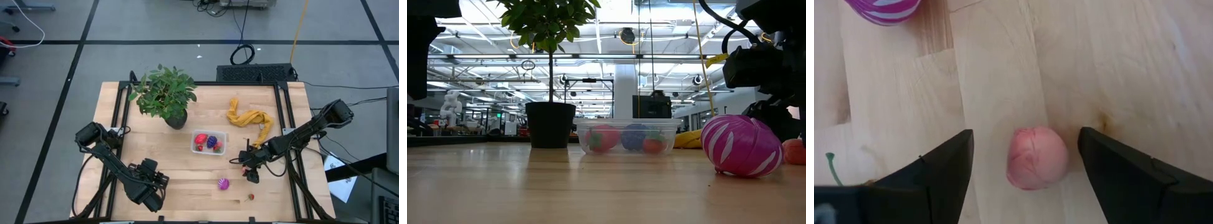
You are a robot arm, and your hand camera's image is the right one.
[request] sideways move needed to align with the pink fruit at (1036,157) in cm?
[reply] right by 0.3 cm
